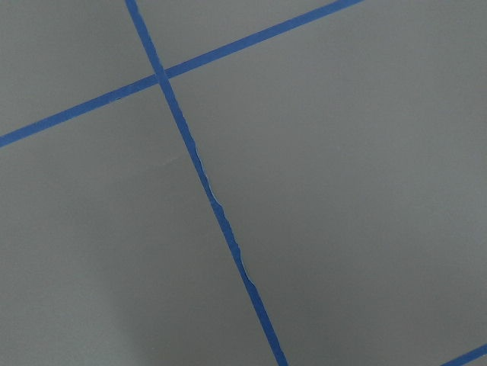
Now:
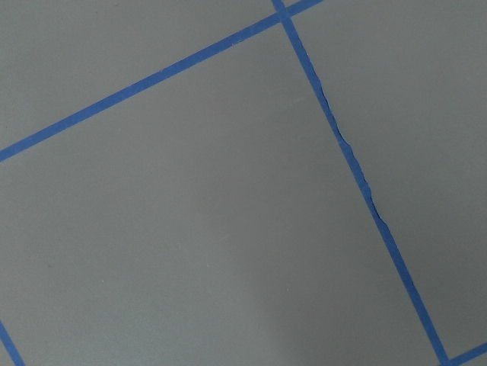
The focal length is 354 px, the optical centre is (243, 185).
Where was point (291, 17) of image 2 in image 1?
[169, 79]
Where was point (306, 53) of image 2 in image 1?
[182, 115]
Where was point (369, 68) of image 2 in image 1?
[243, 133]
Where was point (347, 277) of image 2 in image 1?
[214, 337]
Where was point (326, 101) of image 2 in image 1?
[199, 162]
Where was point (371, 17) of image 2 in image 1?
[247, 84]
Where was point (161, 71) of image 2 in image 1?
[36, 123]
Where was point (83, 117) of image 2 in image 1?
out of view
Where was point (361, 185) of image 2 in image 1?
[231, 246]
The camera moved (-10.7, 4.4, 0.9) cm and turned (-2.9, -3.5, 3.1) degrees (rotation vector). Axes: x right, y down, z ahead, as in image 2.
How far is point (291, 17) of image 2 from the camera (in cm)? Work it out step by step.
Match in image 1: (169, 79)
Lens distortion: small
With the camera's turn undone = (169, 79) rotated by (2.9, 3.5, -3.1) degrees = (184, 64)
Shift in x = 184 - 291 = -107 px
Pixels from centre = 184 - 243 = -59 px
Depth = (focal length × move right - pixels from centre × move ahead) / shift = (354 × (-10.7) - (-59) × 0.9) / (-107) = (-3787.8 - (-53.1)) / (-107) = -3734.7 / (-107) = 34.9 cm
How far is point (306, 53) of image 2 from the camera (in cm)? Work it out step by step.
Match in image 1: (182, 115)
Lens distortion: small
With the camera's turn undone = (182, 115) rotated by (2.9, 3.5, -3.1) degrees = (199, 100)
Shift in x = 199 - 306 = -107 px
Pixels from centre = 199 - 243 = -44 px
Depth = (focal length × move right - pixels from centre × move ahead) / shift = (354 × (-10.7) - (-44) × 0.9) / (-107) = (-3787.8 - (-39.6)) / (-107) = -3748.2 / (-107) = 35.0 cm
